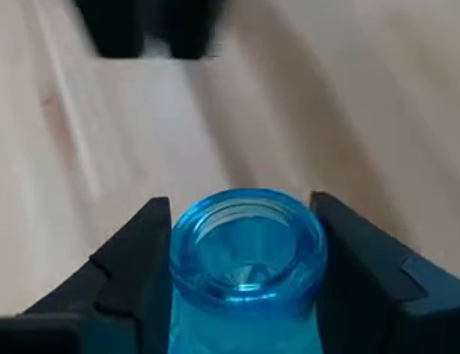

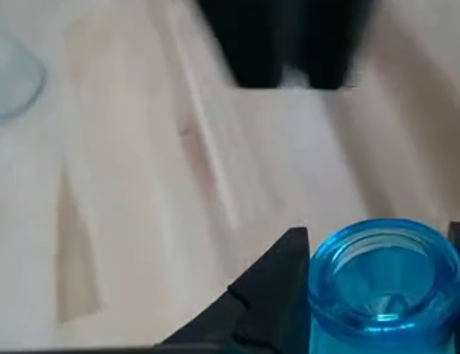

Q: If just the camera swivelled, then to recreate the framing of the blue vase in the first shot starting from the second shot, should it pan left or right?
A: right
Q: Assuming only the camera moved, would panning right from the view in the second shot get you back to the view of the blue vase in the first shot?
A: yes
